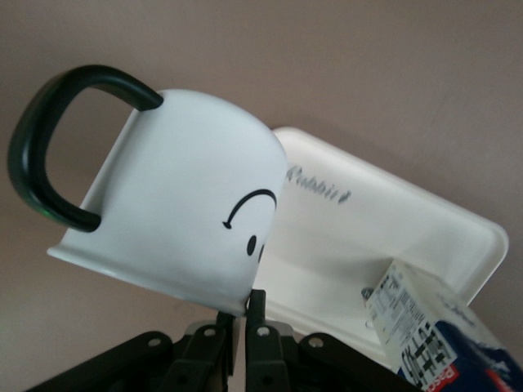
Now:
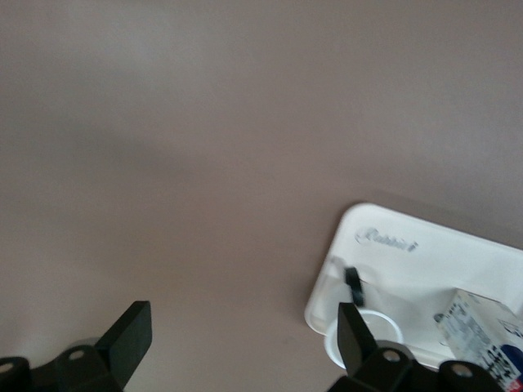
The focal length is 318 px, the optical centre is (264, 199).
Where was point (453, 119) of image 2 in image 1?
[411, 26]
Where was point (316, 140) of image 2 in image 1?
[232, 31]
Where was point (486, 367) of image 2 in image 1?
[414, 349]
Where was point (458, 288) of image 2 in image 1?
[394, 258]
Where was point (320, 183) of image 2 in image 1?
[233, 94]
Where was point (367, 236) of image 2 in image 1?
[288, 175]
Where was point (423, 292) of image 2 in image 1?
[352, 259]
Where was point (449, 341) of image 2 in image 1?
[375, 322]
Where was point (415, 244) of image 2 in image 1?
[348, 194]
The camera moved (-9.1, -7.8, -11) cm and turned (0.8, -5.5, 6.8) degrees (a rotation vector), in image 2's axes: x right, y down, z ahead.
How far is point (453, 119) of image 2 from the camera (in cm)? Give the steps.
In image 1: (411, 26)
Lens distortion: small
Corrected for the turn = (411, 26) rotated by (-0.8, 5.5, -6.8) degrees = (426, 5)
Parallax in y = 5 - 119 = -114 px
Pixels from centre = 5 - 199 = -194 px
Depth = (focal length · move down - pixels from centre · move ahead) / parallax = (318 · (-7.8) - (-194) · (-11)) / (-114) = (-2480.4 - 2134) / (-114) = -4614.4 / (-114) = 40.5 cm
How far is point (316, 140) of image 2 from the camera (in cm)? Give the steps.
In image 1: (232, 31)
Lens distortion: small
Corrected for the turn = (232, 31) rotated by (-0.8, 5.5, -6.8) degrees = (244, 41)
Parallax in y = 41 - 140 = -99 px
Pixels from centre = 41 - 199 = -158 px
Depth = (focal length · move down - pixels from centre · move ahead) / parallax = (318 · (-7.8) - (-158) · (-11)) / (-99) = (-2480.4 - 1738) / (-99) = -4218.4 / (-99) = 42.6 cm
